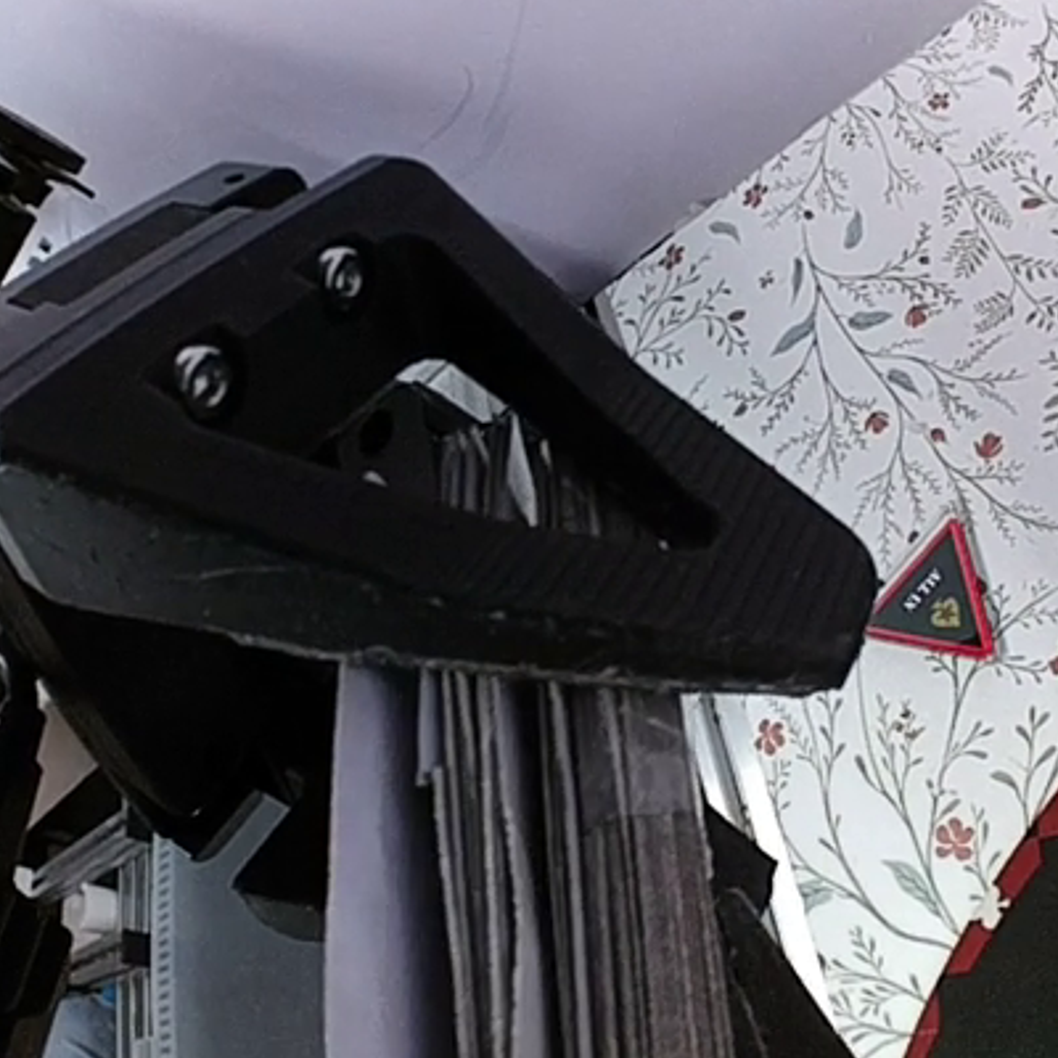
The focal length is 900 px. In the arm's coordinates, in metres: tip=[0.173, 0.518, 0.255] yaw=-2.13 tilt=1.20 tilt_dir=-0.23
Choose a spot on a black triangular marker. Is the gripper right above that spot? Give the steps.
Black triangular marker: pixel (929, 609)
Where the gripper would land: (1050, 948)
Error right in the picture ≈ -0.020 m
Error up in the picture ≈ 0.138 m
Picture right, in the arm's axes = (cos(yaw), sin(yaw)) = (cos(-2.13), sin(-2.13)) = (-0.531, -0.848)
Picture up, in the arm's axes = (-sin(yaw), cos(yaw)) = (0.848, -0.531)
Move = error right · picture right + error up · picture up = -0.020 · (-0.531, -0.848) + 0.138 · (0.848, -0.531) = (0.128, -0.056) m
Goal = tip + move = (0.173, 0.518) + (0.128, -0.056) = (0.301, 0.462) m
Distance to move = √(0.128² + (-0.056)²) = 0.140 m
Lined up (within 0.02 m)? 0.140 ≥ 0.02, so no
